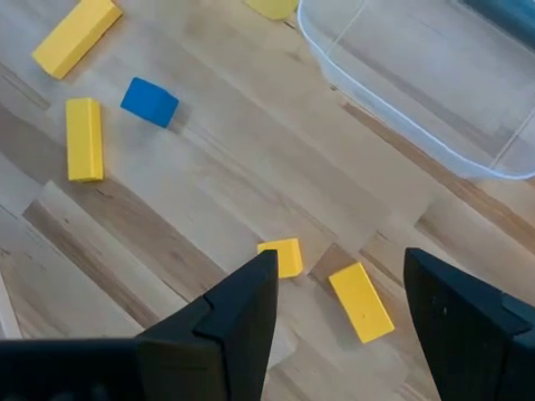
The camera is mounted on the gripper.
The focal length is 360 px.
Pulling the blue block located at (149,101) toward the side edge of the photo it's closest to: left or right?
[1] right
[2] left
-> [2] left
If a line-scan sensor read this frame column by column starting from the left edge, which would it capture first, the blue block located at (149,101) or the yellow block located at (350,280)?
[1] the blue block
[2] the yellow block
-> [1] the blue block
